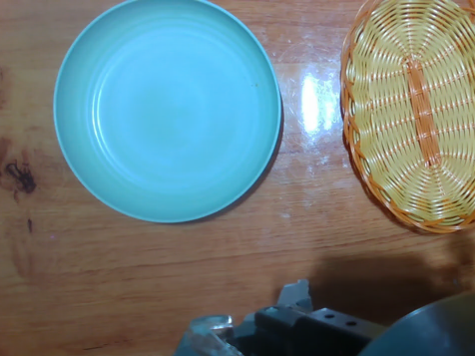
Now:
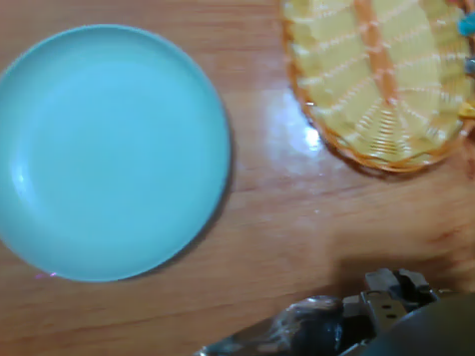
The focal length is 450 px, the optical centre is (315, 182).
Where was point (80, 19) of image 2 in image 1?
out of view
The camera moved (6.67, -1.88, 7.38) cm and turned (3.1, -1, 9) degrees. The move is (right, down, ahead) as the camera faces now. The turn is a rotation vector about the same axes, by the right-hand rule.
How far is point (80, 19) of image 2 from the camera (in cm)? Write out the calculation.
Same point in image 1: out of view, so can't triangulate
Depth ≈ 36.1 cm
